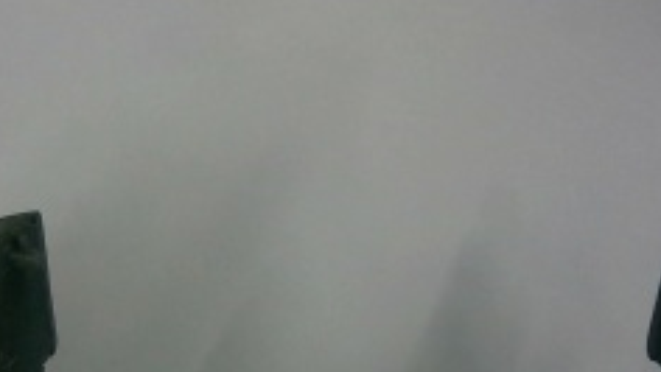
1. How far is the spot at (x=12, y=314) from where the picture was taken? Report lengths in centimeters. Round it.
approx. 8 cm
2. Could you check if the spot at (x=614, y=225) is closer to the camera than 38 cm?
yes
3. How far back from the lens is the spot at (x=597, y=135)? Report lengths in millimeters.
approx. 179 mm
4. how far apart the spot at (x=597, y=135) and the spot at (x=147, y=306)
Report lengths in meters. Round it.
approx. 0.13 m
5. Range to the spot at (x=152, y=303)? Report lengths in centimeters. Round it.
approx. 14 cm
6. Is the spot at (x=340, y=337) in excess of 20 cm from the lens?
no
